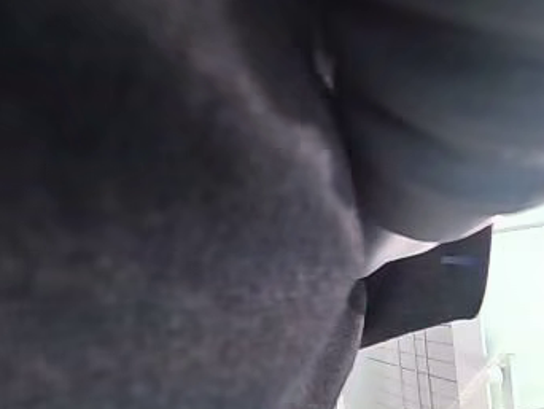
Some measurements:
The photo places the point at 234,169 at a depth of 7.3 centimetres.
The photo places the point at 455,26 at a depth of 6.9 centimetres.
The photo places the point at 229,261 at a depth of 7.3 centimetres.
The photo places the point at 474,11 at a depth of 6.6 centimetres.
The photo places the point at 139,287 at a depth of 6.4 centimetres.
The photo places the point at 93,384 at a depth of 5.9 centimetres.
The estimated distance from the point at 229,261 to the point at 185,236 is 0.9 centimetres.
